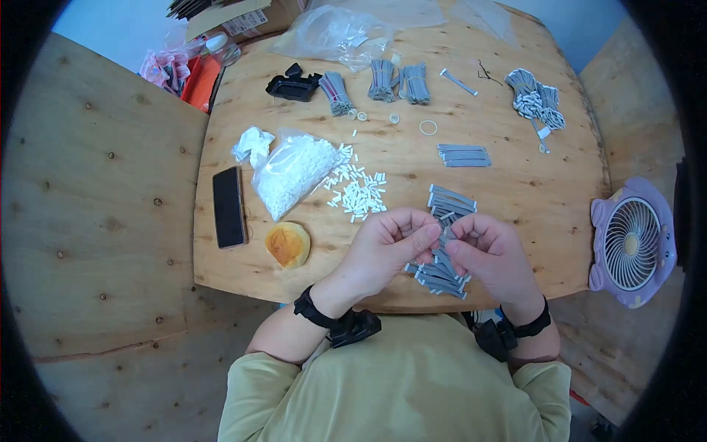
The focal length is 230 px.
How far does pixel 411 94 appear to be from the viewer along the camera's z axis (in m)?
0.363

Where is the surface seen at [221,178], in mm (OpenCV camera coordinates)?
(-268, -79, 431)

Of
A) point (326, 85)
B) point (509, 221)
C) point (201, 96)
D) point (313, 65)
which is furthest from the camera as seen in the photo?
point (201, 96)

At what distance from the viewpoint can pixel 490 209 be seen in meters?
0.342

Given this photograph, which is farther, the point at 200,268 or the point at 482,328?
the point at 200,268

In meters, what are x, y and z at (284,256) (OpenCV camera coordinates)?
(-0.098, 0.068, 0.354)

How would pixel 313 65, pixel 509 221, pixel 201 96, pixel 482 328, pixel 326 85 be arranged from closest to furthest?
1. pixel 482 328
2. pixel 509 221
3. pixel 326 85
4. pixel 313 65
5. pixel 201 96

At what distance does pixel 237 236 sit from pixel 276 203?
114 mm

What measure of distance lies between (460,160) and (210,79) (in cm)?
66.7

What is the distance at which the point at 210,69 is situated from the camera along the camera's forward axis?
48.0cm

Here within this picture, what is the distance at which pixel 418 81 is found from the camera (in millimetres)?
354

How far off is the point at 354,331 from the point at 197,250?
418mm

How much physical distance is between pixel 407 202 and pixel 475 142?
181mm

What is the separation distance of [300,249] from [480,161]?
13.95 inches

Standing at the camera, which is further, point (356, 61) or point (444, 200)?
point (356, 61)

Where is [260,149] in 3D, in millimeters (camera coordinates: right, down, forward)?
(-164, -125, 402)

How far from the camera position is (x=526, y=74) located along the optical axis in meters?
0.297

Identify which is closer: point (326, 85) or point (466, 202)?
point (466, 202)

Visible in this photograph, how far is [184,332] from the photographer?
1.274ft

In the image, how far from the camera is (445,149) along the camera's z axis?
36.3 centimetres

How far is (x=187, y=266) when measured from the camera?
435 mm

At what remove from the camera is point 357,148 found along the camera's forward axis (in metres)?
0.397

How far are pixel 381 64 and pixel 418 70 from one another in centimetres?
7.4
